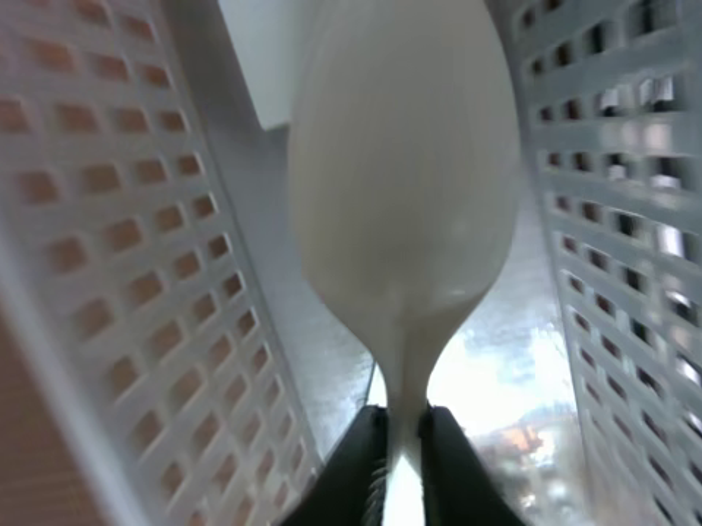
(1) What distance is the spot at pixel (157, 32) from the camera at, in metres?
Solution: 0.15 metres
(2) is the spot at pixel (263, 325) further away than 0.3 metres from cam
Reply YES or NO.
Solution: NO
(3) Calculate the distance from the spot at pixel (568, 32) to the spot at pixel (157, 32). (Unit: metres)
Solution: 0.12 metres
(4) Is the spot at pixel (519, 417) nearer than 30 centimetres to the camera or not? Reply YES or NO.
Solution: YES
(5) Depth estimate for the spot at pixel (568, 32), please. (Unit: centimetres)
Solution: 12 centimetres
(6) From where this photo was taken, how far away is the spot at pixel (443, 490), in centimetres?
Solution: 6 centimetres
